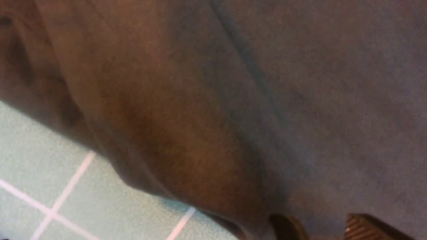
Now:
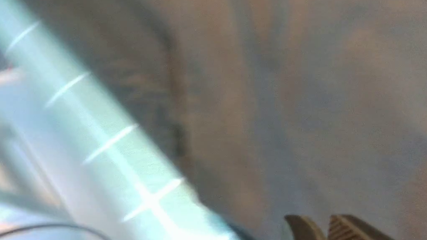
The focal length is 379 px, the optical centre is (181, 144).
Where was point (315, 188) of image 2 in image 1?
[303, 106]
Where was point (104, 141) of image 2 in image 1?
out of view
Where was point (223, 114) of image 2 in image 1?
[117, 31]
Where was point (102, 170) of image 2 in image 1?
out of view
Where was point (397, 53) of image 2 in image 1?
out of view
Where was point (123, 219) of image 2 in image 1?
out of view
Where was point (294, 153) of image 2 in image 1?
[254, 60]
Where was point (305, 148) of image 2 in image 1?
[269, 45]
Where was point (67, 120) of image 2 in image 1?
out of view
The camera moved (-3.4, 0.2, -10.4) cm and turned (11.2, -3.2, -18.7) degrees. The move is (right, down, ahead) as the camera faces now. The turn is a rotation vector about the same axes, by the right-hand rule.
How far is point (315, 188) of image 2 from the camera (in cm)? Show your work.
Same point in image 1: (303, 106)
Lens distortion: small
Corrected for the turn = (303, 106) rotated by (-11.2, 3.2, 18.7) degrees = (322, 225)
Shift in y = 225 - 188 = 37 px
Pixels from centre = 225 - 144 = 81 px
Depth = (focal length * move down - pixels from centre * move ahead) / shift = (379 * 0.2 - 81 * (-10.4)) / 37 = (75.8 - (-842.4)) / 37 = 918.2 / 37 = 24.8 cm
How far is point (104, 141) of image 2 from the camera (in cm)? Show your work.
Same point in image 1: out of view, so can't triangulate
Depth: about 26.8 cm
